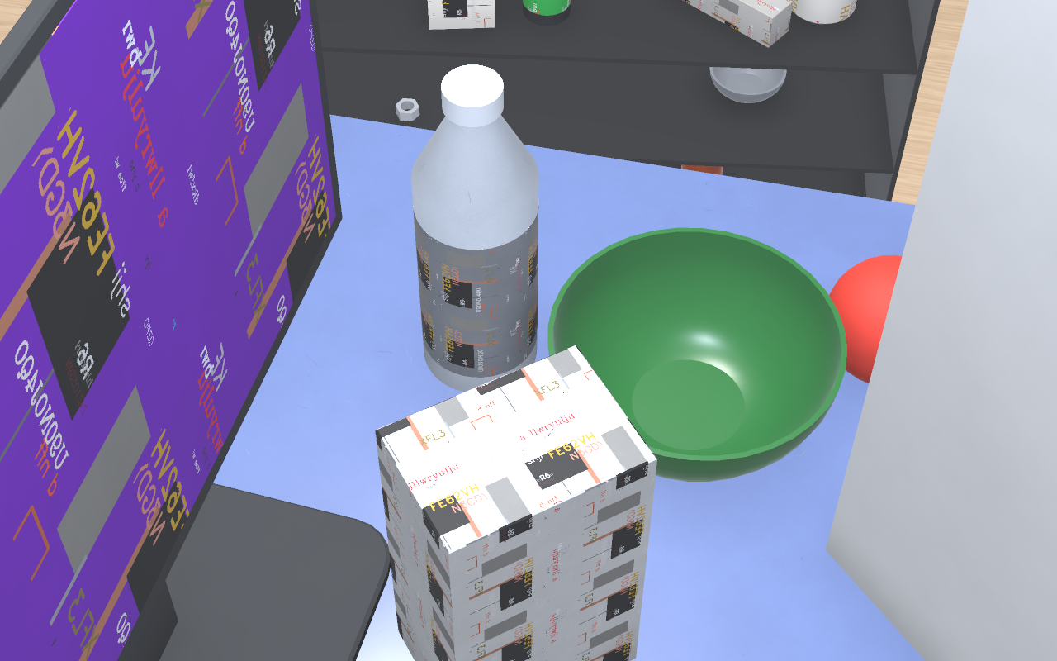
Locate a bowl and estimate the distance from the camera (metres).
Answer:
(705, 346), 0.959 metres

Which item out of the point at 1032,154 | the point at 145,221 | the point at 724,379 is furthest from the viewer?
the point at 724,379

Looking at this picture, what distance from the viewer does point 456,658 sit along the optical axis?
745mm

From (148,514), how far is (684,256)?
350 millimetres

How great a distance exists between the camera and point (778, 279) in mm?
936

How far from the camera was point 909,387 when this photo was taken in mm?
742

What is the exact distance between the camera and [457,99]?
2.633 feet

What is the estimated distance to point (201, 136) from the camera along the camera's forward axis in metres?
0.71

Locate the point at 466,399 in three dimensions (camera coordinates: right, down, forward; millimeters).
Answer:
(-26, 30, 725)

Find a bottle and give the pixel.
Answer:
[476,236]

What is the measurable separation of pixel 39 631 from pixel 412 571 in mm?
170

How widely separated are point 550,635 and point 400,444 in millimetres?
130

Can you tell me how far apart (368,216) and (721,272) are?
22.3 centimetres

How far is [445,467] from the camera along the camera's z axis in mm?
702

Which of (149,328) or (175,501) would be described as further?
(175,501)

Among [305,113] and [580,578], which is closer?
[580,578]

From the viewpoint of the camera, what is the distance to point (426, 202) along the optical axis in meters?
0.84

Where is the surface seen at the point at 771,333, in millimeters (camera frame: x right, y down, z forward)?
(136, 2, 945)

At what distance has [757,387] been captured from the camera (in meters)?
0.94
